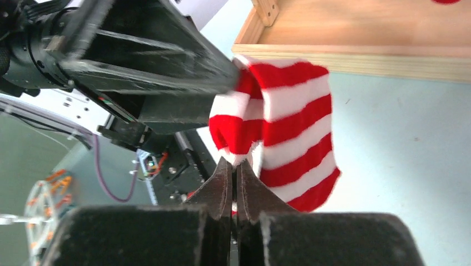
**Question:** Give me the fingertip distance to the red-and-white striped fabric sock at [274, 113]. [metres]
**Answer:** 0.045

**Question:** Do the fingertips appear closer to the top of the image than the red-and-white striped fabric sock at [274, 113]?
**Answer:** no

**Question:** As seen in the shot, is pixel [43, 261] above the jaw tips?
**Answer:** no

